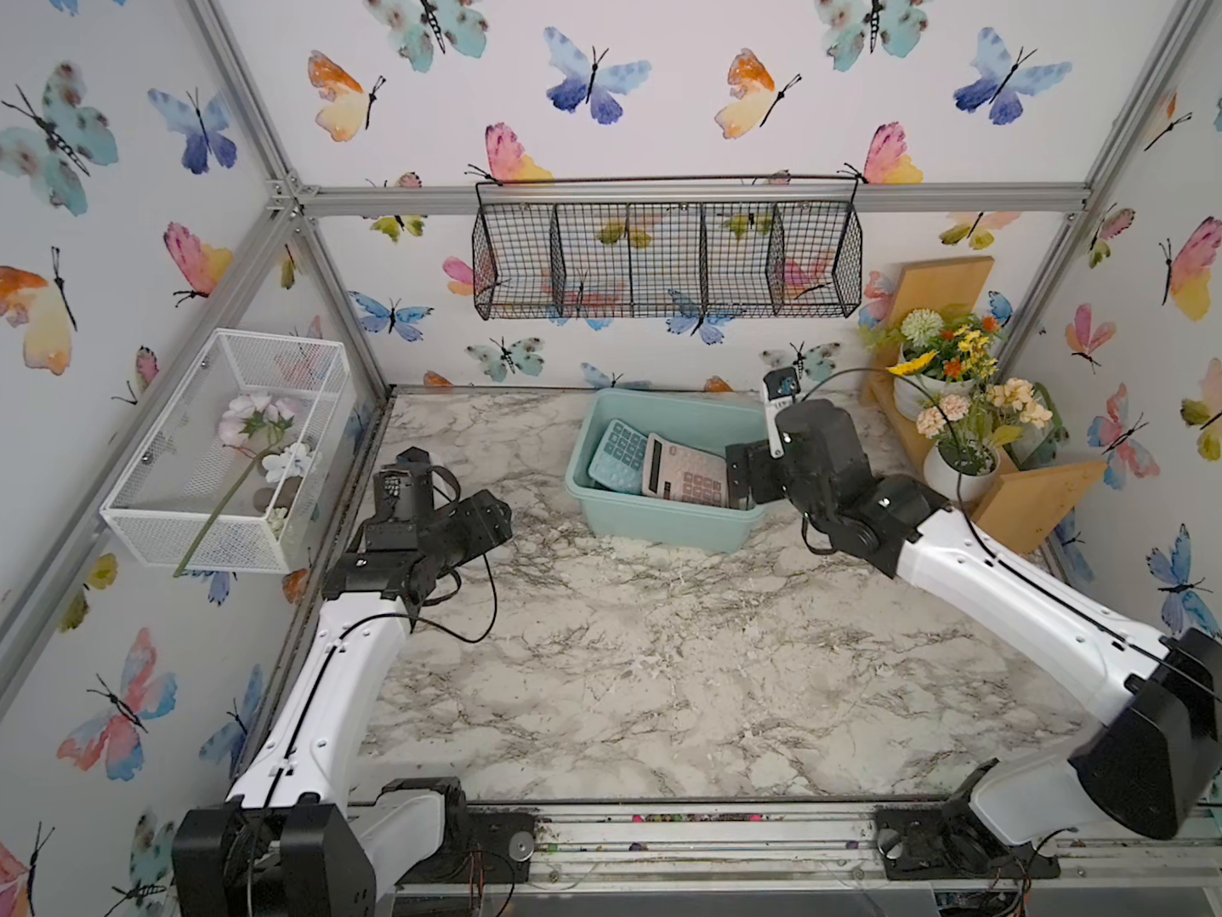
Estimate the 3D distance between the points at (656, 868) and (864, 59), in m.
1.035
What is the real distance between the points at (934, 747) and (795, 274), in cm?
71.0
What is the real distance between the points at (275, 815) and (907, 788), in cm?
70.8
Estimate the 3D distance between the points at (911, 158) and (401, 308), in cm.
86.4
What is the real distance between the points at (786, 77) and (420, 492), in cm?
71.1
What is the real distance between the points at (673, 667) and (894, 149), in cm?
80.5
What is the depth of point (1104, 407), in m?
0.954
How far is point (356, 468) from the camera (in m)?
1.182
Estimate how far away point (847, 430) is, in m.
0.579
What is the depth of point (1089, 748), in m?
0.458
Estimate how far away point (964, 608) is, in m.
0.522
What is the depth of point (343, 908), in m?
0.403
